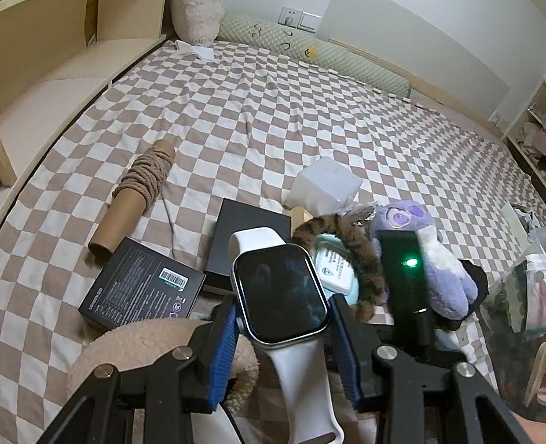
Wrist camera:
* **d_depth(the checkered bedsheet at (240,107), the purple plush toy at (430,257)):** 22.8 centimeters
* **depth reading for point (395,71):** 105.1 centimeters
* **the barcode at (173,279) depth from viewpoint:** 24.9 centimeters
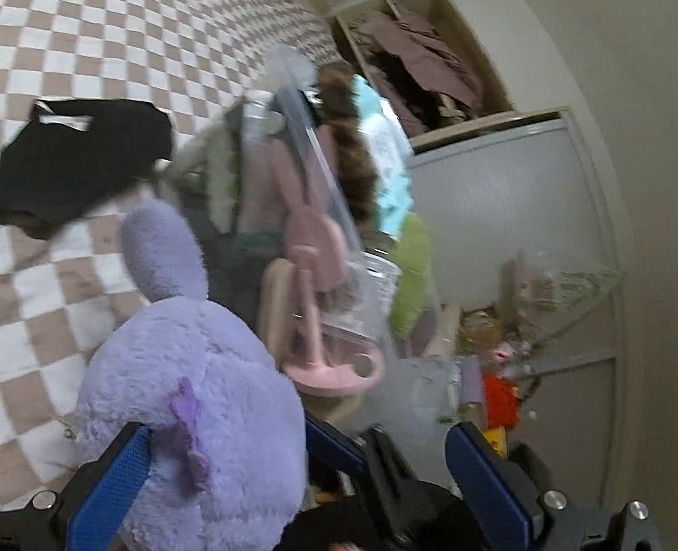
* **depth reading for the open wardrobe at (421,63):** 125.6 centimeters
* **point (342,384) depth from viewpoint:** 29.2 centimeters
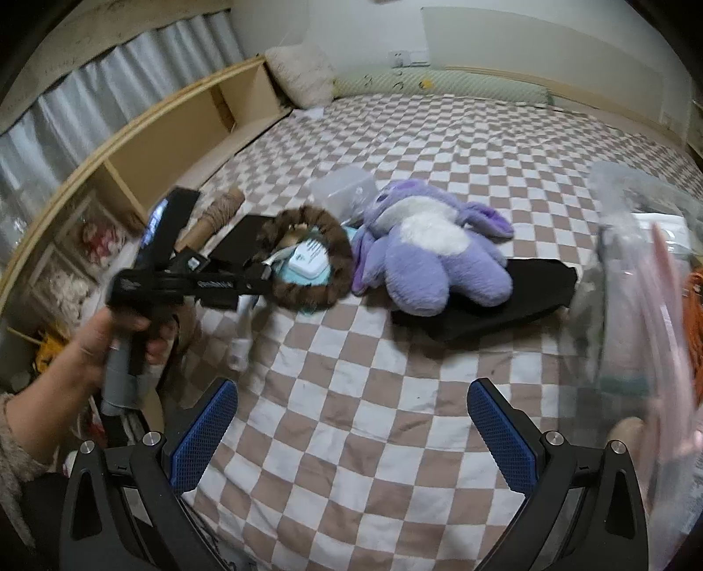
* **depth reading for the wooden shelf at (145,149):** 60.3 centimeters
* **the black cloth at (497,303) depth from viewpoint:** 24.2 centimeters
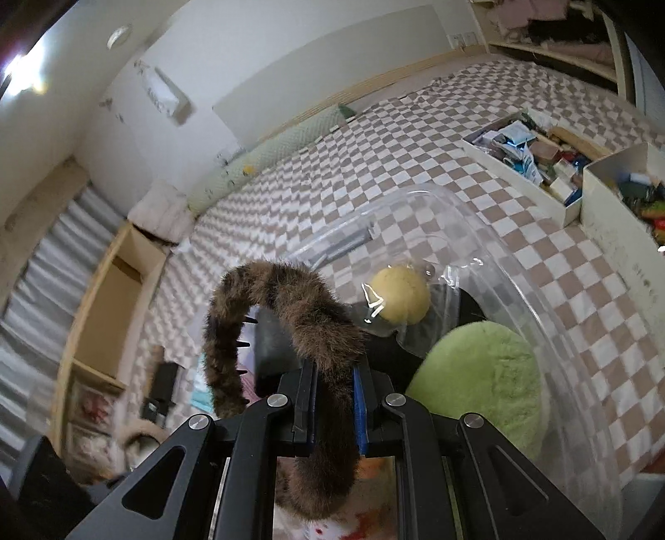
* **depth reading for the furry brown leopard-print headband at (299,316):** 10.4 centimeters
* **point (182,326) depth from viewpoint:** 71.4 centimeters
